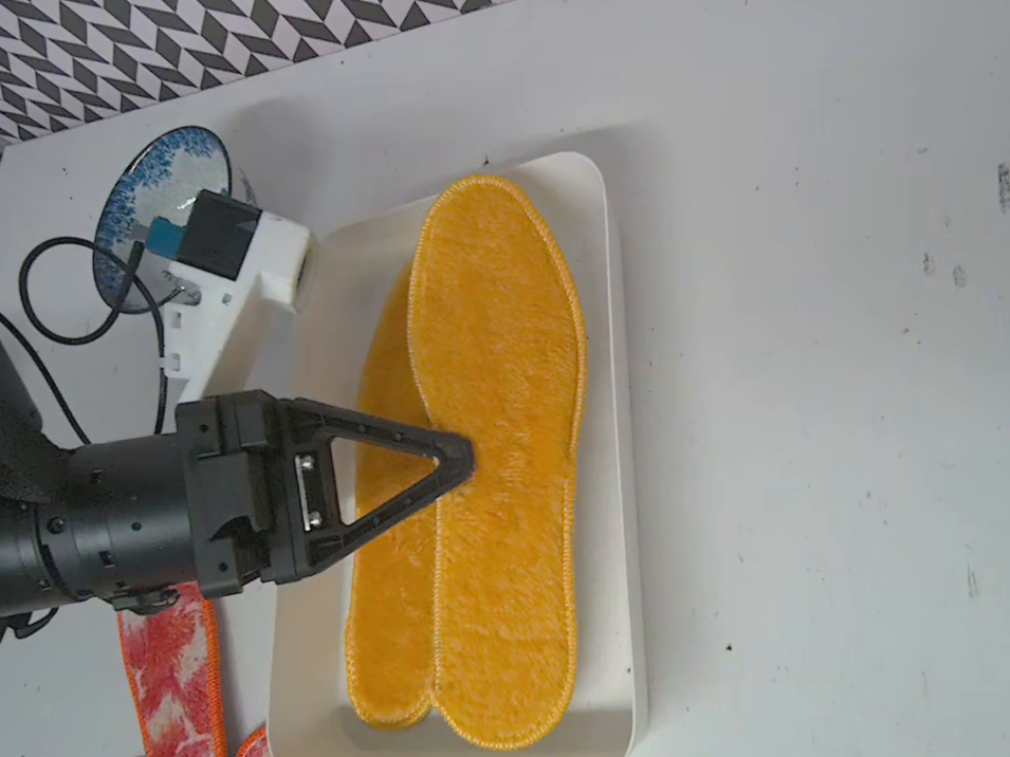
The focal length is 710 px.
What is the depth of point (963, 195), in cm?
30.8
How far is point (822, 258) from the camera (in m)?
0.33
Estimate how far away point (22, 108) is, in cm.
63.7
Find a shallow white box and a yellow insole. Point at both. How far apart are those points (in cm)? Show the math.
Shallow white box: at (331, 750), depth ≈ 34.6 cm
Yellow insole: at (493, 305), depth ≈ 32.8 cm
Gap in the image plane ≈ 21.6 cm
Depth gap = 34.6 − 32.8 = 1.8 cm
Distance = √(gap in the image plane² + depth gap²) = √(21.6² + 1.8²) = 21.7 cm
